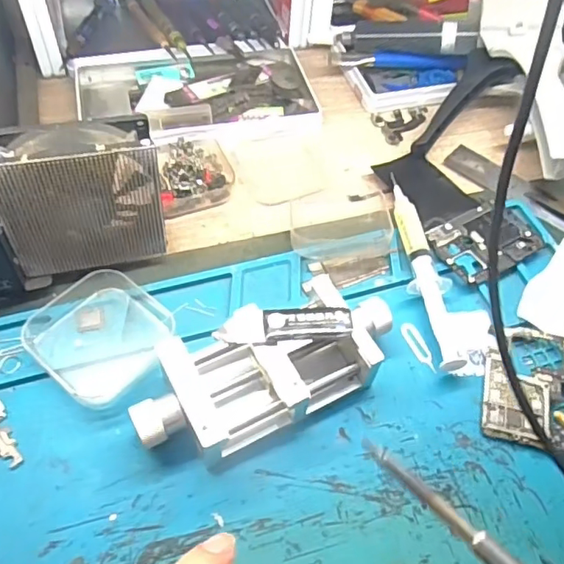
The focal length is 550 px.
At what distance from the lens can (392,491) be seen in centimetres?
25.9

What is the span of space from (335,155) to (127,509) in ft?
0.896

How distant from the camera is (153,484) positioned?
0.253m

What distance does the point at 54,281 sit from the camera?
309 millimetres

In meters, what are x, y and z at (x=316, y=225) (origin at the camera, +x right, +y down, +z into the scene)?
(0.023, -0.037, 0.354)

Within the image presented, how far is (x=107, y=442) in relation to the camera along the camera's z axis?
26.2 centimetres

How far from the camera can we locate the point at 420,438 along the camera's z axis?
0.277 metres

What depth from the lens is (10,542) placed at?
23.6 cm

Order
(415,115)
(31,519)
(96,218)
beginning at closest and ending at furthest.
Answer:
(31,519) → (96,218) → (415,115)

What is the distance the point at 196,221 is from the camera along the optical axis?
355mm

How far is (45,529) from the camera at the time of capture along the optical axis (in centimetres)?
24.0

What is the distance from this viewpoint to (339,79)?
455 mm

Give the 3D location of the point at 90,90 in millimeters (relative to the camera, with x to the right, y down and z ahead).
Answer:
(-146, -146, 417)

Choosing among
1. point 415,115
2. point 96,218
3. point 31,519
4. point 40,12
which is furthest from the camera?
point 415,115

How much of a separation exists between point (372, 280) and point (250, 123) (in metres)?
0.161

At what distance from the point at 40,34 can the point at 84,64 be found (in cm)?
3.6

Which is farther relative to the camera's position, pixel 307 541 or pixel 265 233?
pixel 265 233

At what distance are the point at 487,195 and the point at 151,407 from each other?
0.863ft

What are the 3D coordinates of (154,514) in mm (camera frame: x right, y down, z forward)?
(-58, 105, 246)

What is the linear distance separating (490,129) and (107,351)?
0.334 metres

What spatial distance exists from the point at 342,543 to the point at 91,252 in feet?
0.655

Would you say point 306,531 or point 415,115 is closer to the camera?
point 306,531

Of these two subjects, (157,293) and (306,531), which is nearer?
(306,531)
